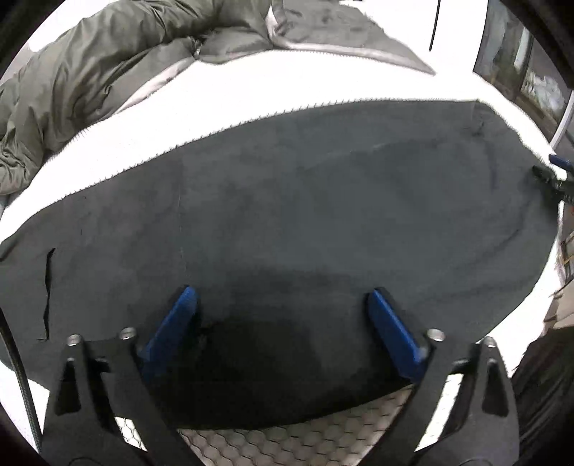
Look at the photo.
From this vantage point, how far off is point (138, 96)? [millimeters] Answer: 387 mm
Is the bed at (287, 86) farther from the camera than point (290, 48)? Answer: no
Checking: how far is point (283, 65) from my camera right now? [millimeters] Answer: 399 mm
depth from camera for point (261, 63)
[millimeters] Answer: 414 mm
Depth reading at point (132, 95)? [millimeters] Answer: 382 mm
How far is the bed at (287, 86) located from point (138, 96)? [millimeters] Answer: 380 mm
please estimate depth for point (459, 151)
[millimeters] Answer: 203 mm
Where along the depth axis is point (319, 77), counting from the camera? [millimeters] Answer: 358 mm
